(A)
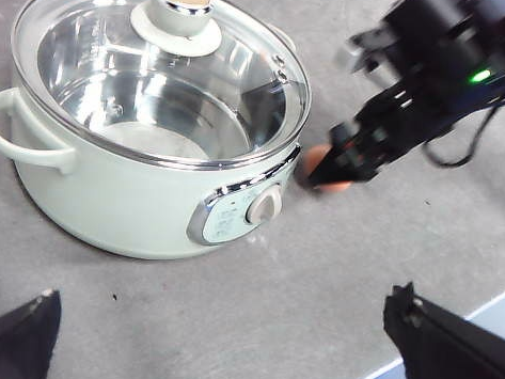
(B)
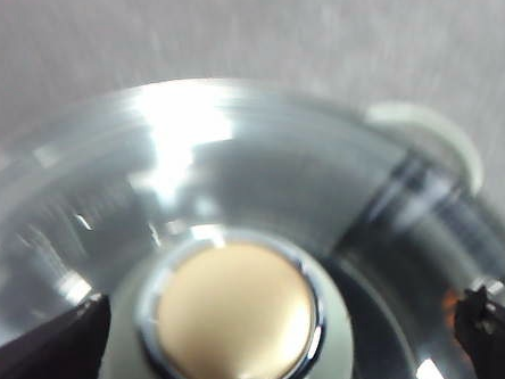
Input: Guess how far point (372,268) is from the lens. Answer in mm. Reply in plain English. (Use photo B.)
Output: 260 mm from the camera.
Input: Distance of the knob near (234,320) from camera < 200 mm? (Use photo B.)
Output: Yes.
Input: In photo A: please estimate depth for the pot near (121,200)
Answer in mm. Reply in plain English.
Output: Somewhere near 345 mm.
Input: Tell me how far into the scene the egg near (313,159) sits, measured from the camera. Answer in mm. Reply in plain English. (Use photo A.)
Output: Approximately 536 mm.
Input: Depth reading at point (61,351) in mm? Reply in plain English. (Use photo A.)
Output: Point (61,351) sits about 353 mm away.
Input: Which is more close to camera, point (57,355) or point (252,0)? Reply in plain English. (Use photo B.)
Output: That would be point (57,355).
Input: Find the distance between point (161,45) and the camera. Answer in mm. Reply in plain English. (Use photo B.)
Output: About 454 mm from the camera.
